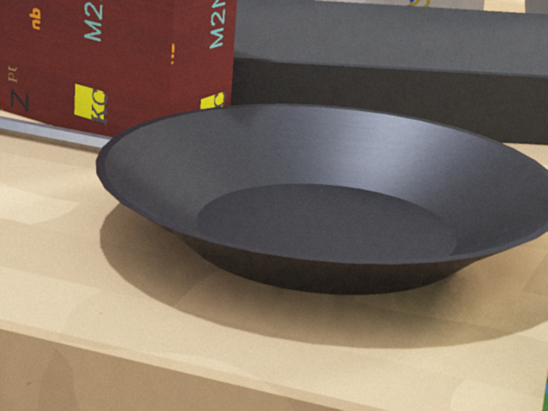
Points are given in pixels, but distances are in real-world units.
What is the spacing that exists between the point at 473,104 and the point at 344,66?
0.177 ft

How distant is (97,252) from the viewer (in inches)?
20.52

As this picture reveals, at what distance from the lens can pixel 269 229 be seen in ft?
1.770

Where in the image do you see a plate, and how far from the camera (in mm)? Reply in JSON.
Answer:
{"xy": [327, 193], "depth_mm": 575}

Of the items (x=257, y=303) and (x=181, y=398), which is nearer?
(x=181, y=398)

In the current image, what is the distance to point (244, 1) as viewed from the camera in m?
0.731

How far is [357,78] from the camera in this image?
64.6 centimetres

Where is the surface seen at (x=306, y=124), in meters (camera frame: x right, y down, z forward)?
(0.012, -0.030, 0.601)

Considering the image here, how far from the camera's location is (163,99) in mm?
603

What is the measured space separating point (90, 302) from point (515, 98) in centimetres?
23.5

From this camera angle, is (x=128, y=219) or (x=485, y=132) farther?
(x=485, y=132)

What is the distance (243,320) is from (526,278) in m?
0.101

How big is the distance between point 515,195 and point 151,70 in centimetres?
14.3

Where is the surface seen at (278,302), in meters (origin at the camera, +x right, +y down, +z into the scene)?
(0.001, 0.029, 0.494)

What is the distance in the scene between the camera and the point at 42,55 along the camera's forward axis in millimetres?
631

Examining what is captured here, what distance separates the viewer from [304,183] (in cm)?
58.4

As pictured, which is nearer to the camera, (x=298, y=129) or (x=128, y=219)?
(x=128, y=219)

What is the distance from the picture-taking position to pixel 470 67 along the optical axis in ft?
2.140
